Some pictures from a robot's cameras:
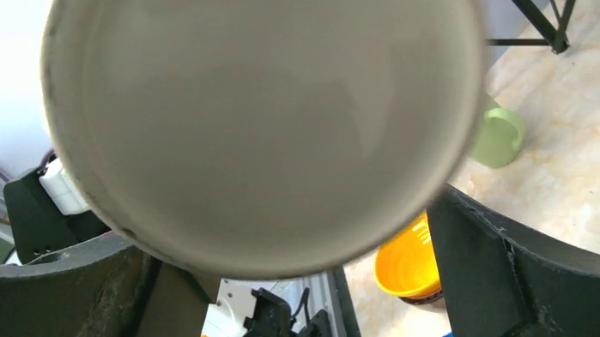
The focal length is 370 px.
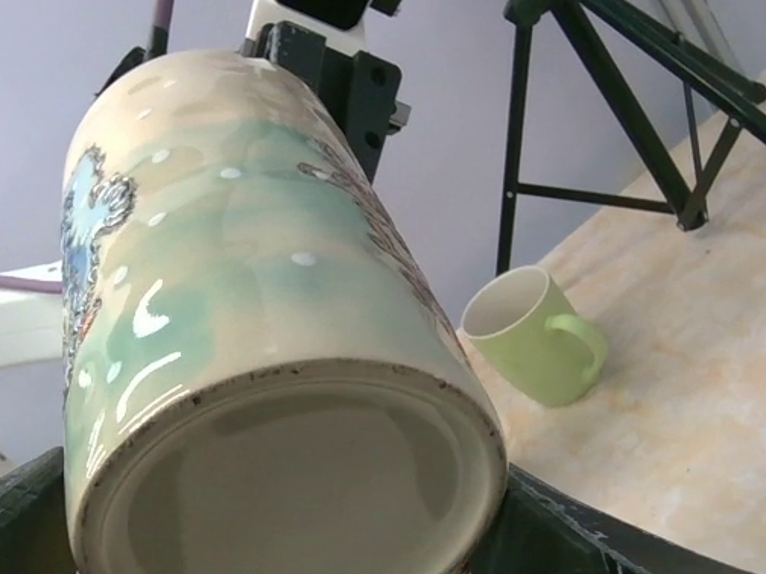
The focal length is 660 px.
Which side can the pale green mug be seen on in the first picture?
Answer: right
